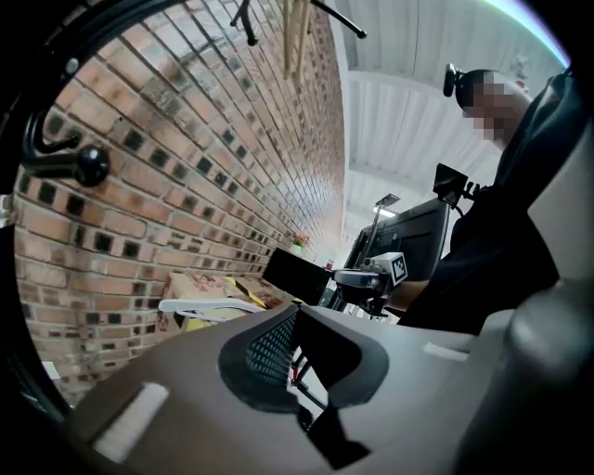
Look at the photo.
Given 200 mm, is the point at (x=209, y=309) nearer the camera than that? No
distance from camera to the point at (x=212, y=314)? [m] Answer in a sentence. Measured from the camera, the point at (x=212, y=314) is 0.307 m away.
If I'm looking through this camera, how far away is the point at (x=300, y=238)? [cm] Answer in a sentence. The distance from the camera to the point at (x=300, y=238) is 108.7 cm.
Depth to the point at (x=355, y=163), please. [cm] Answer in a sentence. The point at (x=355, y=163) appears at a camera distance of 221.7 cm.
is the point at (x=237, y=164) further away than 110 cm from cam No
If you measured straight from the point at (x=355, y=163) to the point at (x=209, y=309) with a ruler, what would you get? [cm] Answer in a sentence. In the real scene, the point at (x=355, y=163) and the point at (x=209, y=309) are separated by 274.3 cm, point to point.
